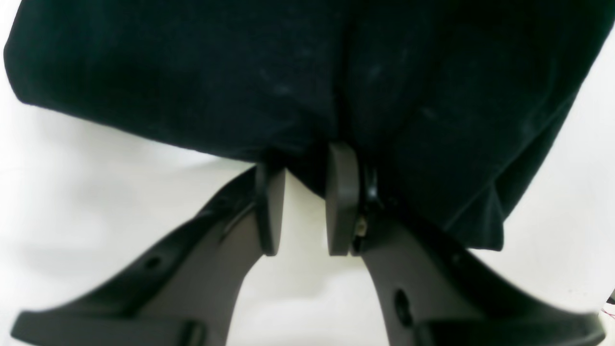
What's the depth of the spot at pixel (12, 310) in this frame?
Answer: 12.8 cm
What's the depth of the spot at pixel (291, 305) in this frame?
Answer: 13.5 cm
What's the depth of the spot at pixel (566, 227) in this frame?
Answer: 13.3 cm
